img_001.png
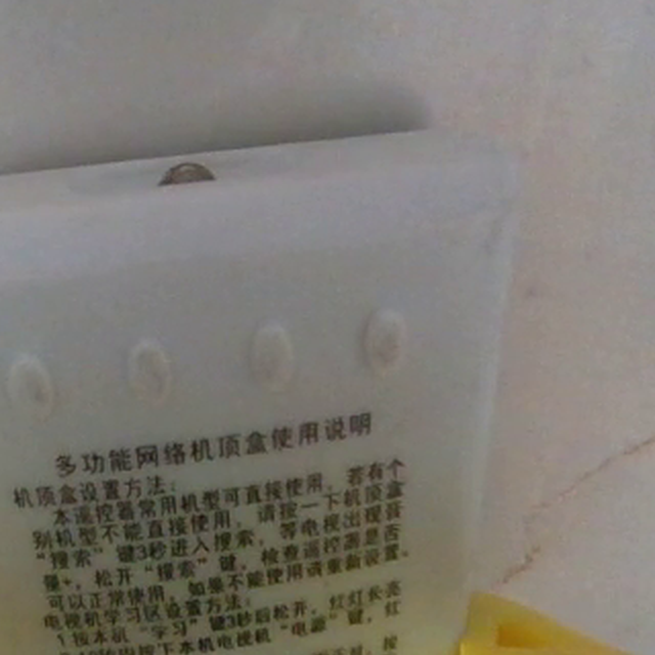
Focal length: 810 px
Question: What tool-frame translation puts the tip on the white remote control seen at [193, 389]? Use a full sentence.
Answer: In the tool frame, the white remote control seen at [193, 389] is offset from the fingertips by 0.1 in left, 1.7 in up and 0.7 in back.

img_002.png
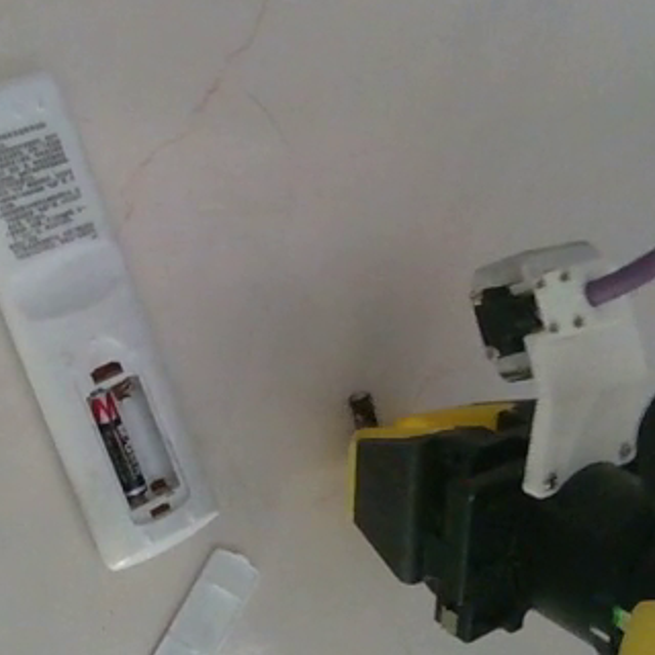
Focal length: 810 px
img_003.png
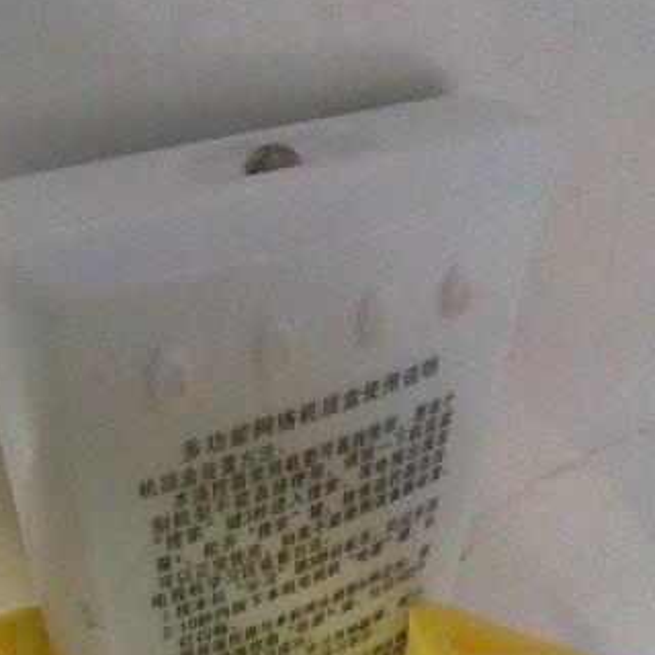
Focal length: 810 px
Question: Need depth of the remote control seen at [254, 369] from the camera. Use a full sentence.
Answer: The distance from the camera to the remote control seen at [254, 369] comes out to 2.7 in.

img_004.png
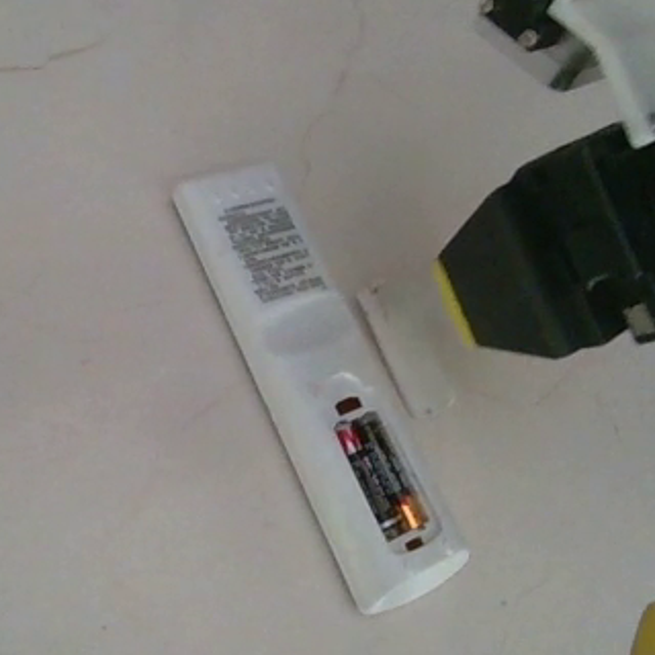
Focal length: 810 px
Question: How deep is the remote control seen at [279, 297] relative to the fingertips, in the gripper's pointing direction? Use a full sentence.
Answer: Ignoring sideways offset, the remote control seen at [279, 297] is ahead of the fingertips along the approach axis by 8.7 in.

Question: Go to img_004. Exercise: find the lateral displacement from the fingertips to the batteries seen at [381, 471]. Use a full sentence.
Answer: Taken left-right from the claw, the batteries seen at [381, 471] are located 2.3 in right.

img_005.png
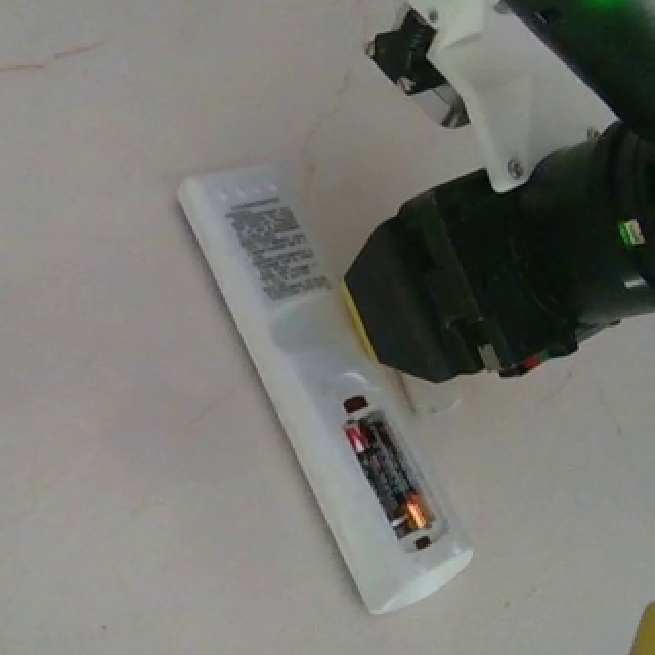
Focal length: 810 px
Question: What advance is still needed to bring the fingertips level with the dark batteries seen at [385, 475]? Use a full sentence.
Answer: The fingertips would draw level with the dark batteries seen at [385, 475] after a forward move of 7.0 in.

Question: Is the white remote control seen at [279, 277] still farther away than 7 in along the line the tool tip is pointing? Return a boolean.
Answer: true

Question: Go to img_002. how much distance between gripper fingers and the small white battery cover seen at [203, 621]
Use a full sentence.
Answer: The small white battery cover seen at [203, 621] is located 9.8 in from the end effector's fingertips.

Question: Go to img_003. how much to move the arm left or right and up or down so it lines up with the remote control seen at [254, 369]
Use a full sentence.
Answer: The lateral and vertical move bringing the gripper in line with the remote control seen at [254, 369] is 0.1 in right and 1.6 in up.

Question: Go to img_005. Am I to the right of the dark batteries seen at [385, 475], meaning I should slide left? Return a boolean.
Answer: false

